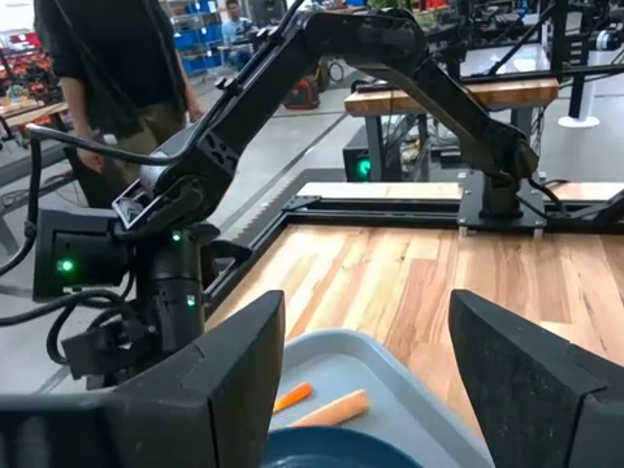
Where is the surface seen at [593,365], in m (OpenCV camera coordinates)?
(0.045, 0.021, 0.064)

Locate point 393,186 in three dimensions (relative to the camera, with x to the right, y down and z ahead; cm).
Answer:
(16.5, -9.6, 84.7)

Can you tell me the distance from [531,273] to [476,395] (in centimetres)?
51.7

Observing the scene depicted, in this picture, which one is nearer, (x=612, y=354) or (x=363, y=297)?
(x=612, y=354)

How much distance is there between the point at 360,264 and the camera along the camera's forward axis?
632 millimetres

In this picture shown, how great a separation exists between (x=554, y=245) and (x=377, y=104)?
1.189m

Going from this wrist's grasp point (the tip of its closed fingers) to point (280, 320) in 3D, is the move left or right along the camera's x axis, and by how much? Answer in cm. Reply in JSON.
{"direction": "left", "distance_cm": 2.3}

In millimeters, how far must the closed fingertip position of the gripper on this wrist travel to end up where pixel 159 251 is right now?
289

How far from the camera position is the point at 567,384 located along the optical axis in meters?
0.060

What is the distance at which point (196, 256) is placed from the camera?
382mm

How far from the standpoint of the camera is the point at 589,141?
117.31 inches

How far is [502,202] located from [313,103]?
476.3 centimetres

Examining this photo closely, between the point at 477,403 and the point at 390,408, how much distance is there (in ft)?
1.119

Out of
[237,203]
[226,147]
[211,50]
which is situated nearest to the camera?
[226,147]

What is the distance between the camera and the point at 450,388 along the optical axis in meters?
0.411

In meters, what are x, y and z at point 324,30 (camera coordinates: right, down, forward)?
(0.012, -0.186, 0.385)

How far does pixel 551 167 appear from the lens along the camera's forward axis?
2.707 meters

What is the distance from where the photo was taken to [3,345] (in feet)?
6.847

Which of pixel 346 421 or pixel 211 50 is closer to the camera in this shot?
pixel 346 421

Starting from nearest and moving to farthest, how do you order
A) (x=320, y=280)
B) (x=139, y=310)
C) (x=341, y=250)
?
(x=139, y=310), (x=320, y=280), (x=341, y=250)

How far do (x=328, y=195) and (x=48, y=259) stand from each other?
1.837 ft

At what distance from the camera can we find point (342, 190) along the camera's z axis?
2.813 ft

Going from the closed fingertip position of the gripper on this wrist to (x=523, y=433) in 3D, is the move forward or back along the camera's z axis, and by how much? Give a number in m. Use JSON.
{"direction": "back", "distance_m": 0.037}

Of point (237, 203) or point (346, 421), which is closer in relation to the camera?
point (346, 421)

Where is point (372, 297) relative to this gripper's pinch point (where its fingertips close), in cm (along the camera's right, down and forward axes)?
(6.5, 6.4, 44.9)

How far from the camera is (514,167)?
584 mm

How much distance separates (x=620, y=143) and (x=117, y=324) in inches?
137.52
